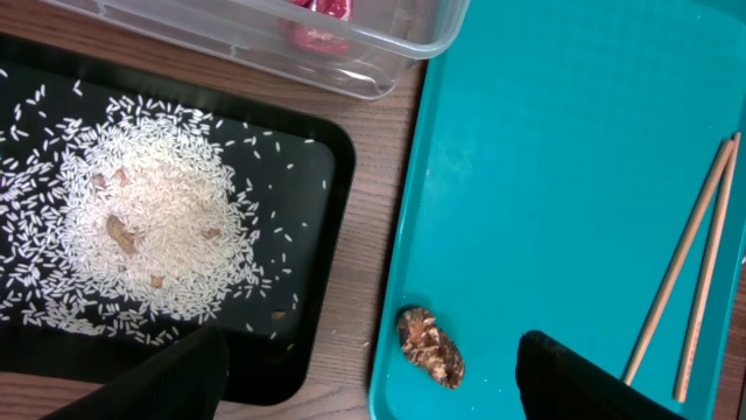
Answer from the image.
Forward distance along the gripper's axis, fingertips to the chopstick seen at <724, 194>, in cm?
23.2 centimeters along the approach axis.
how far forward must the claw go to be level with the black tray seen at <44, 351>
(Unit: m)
About 0.108 meters along the axis.
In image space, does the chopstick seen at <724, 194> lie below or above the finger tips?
The chopstick seen at <724, 194> appears above the finger tips in the picture.
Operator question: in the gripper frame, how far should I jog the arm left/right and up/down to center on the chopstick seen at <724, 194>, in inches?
Move the gripper 12.1 inches right and 2.3 inches down.
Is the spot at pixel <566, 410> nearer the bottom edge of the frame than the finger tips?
Yes.
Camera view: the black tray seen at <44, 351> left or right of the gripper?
Looks like left.
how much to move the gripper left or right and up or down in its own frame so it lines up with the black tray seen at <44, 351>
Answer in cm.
It's 21.4 centimeters left and 11.8 centimeters down.
